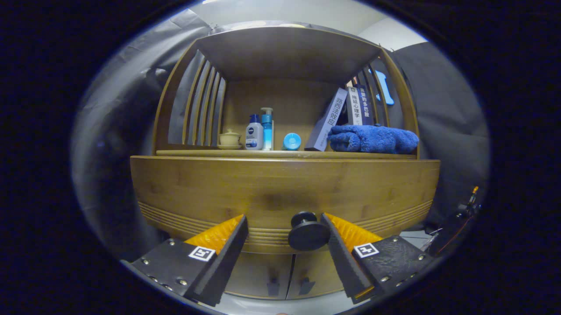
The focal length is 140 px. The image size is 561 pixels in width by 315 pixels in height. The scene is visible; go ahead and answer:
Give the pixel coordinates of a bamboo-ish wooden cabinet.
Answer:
(280, 87)

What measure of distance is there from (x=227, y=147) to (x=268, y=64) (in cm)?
38.5

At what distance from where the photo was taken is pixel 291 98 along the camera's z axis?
0.544 meters

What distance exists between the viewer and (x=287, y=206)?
0.151 meters

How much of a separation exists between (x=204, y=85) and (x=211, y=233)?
460 millimetres

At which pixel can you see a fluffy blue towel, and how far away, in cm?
(372, 138), 20.7 cm

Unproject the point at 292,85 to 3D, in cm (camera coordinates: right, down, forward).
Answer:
(3.5, -39.3, 53.9)

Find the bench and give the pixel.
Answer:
[272,154]

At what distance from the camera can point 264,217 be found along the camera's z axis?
0.494ft

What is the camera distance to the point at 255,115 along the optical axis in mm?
456

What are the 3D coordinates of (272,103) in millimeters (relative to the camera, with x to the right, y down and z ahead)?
(-48, -285, 541)

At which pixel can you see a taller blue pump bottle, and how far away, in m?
(267, 129), 0.476 m

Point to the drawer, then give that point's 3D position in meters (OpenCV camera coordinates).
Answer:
(285, 192), at (0.001, 0.035, 0.150)

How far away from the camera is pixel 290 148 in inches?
10.14

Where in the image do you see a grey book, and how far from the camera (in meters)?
(326,126), 0.396 meters

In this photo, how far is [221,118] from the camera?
20.08 inches

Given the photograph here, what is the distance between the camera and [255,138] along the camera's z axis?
1.472ft

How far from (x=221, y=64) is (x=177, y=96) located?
29.7 centimetres

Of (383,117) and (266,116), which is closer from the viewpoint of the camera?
(383,117)

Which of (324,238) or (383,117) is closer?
(324,238)

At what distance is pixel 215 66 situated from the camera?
0.365m

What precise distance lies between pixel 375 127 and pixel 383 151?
0.052 metres

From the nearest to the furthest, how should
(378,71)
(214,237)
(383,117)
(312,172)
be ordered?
(214,237) → (312,172) → (383,117) → (378,71)
